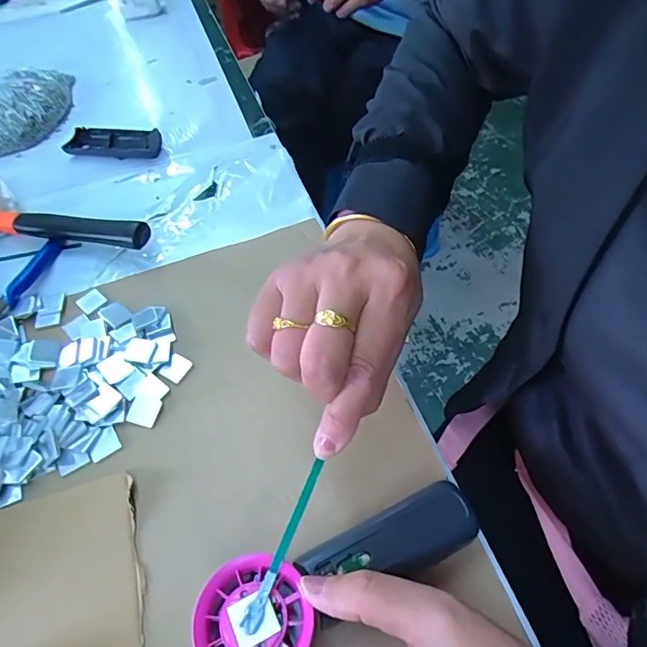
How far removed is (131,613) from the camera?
278mm

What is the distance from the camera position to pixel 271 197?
47.8 centimetres

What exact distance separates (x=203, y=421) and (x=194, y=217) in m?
0.214

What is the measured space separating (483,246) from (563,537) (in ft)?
3.616

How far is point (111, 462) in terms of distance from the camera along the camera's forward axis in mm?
331

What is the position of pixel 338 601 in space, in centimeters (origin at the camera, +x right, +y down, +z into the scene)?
(0.7, 12.8, 22.2)

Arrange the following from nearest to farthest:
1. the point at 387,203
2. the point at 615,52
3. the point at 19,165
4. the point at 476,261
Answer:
the point at 615,52 → the point at 387,203 → the point at 19,165 → the point at 476,261

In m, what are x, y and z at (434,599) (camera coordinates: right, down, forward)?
(0.050, 0.123, 0.216)

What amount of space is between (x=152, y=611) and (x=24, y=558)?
9.0cm

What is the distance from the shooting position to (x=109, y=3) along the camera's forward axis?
2.588 ft

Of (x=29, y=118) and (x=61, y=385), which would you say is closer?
(x=61, y=385)

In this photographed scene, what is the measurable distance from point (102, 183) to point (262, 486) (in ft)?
1.201

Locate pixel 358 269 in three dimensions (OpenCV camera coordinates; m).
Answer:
(0.017, -0.026, 0.234)

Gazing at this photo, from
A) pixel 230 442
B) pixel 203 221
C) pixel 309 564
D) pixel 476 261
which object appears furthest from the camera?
pixel 476 261

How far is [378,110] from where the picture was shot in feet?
1.116

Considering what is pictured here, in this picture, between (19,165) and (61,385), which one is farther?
(19,165)

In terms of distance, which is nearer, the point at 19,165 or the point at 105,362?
the point at 105,362

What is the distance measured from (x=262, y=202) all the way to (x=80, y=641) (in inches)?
14.57

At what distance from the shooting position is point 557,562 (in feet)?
1.199

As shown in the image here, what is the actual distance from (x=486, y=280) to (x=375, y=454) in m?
1.082

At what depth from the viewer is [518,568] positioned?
14.70 inches

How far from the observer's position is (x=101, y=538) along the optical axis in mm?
302

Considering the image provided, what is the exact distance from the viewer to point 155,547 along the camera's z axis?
29.5 centimetres
